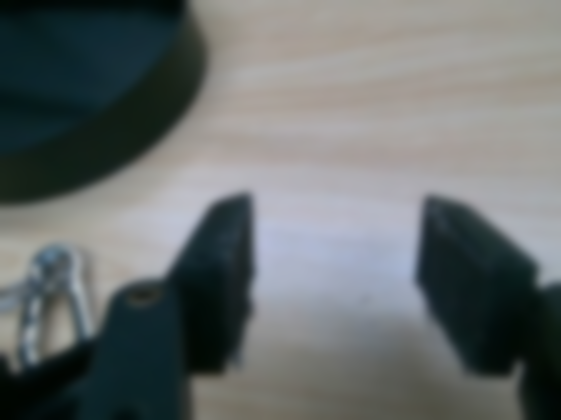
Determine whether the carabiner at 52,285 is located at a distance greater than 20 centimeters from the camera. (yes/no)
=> No.
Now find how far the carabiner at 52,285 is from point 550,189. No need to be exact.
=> Approx. 18 centimeters.
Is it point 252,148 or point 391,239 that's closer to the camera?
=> Point 391,239.
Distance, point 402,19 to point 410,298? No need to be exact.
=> Approx. 15 centimeters.
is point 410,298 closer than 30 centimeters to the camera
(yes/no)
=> Yes.
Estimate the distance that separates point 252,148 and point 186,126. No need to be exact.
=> Approx. 4 centimeters.
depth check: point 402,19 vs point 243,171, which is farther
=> Point 402,19.
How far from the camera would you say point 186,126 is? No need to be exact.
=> Approx. 19 centimeters.
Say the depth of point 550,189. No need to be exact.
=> Approx. 14 centimeters.
